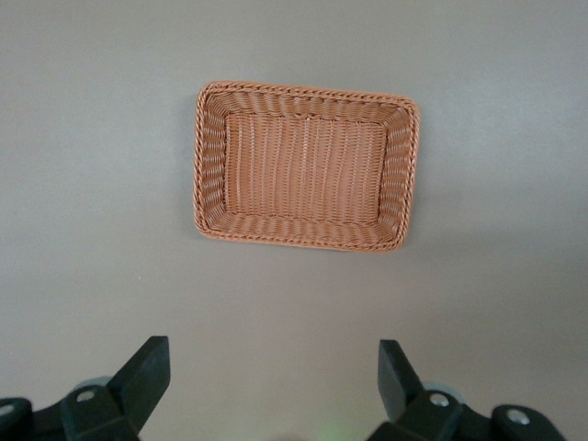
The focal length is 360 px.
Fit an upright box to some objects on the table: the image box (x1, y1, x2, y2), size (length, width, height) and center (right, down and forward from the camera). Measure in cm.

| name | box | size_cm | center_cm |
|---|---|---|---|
| brown wicker basket | [194, 82, 419, 252] | [34.2, 24.6, 6.7] | [1.6, -8.4, 58.8] |

